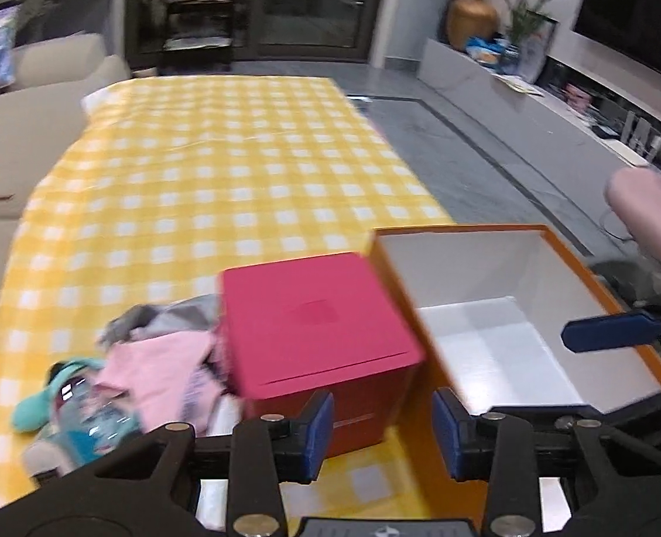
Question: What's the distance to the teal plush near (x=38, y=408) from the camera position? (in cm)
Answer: 30.9 centimeters.

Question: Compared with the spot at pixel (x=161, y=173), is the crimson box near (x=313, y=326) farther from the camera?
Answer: No.

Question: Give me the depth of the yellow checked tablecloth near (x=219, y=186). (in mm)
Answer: 627 millimeters.

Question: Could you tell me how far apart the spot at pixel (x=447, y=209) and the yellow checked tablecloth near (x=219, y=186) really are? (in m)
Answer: 1.002 meters.

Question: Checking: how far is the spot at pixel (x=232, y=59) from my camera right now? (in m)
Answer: 2.503 meters.

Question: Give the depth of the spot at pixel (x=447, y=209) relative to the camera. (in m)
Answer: 1.452 meters.

